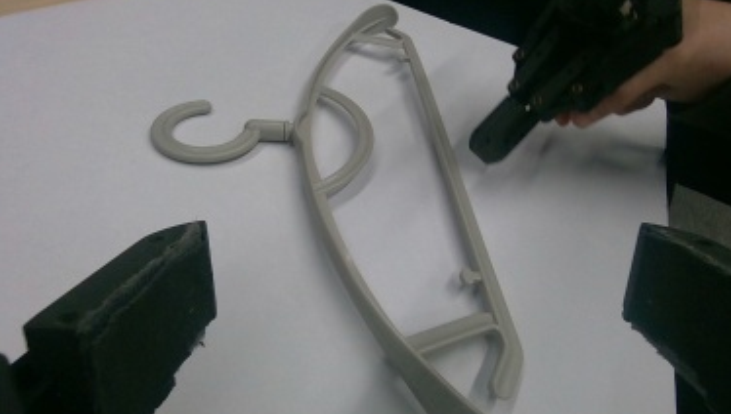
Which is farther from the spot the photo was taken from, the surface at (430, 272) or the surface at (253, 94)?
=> surface at (253, 94)
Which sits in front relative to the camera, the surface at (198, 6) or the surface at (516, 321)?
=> surface at (516, 321)
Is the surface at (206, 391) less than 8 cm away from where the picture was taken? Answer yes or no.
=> No
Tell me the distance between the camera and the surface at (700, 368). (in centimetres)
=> 7.3
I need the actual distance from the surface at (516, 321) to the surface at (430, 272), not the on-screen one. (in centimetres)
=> 5.0
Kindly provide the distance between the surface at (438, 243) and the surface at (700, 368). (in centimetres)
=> 16.9
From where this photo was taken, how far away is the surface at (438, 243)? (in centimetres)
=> 24.1
